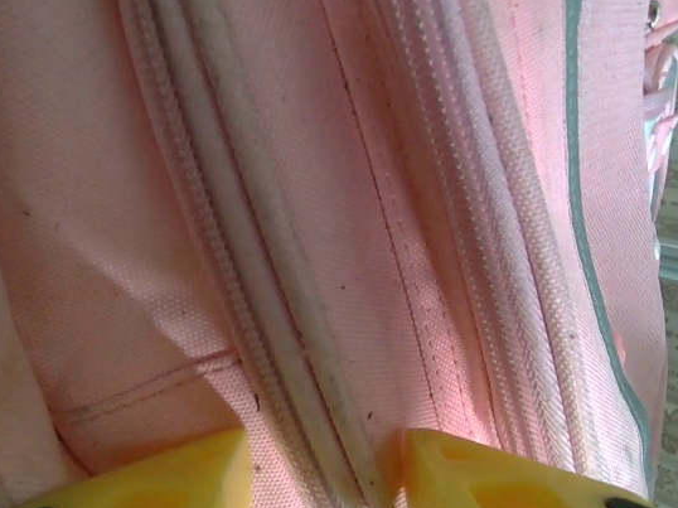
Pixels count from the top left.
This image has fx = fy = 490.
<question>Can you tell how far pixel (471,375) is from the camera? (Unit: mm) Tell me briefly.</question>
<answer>Pixel (471,375) has a depth from the camera of 100mm.</answer>
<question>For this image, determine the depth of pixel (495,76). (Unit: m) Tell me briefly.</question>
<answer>Pixel (495,76) sits 0.083m from the camera.</answer>
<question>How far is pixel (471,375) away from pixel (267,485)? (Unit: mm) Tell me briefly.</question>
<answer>The distance from pixel (471,375) to pixel (267,485) is 46mm.</answer>
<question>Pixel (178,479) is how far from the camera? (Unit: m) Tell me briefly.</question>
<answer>The camera is separated from pixel (178,479) by 0.069m.</answer>
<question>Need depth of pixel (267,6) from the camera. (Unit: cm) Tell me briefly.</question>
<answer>Pixel (267,6) lies at roughly 7.6cm from the camera.</answer>
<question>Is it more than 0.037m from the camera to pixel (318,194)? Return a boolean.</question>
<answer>true</answer>
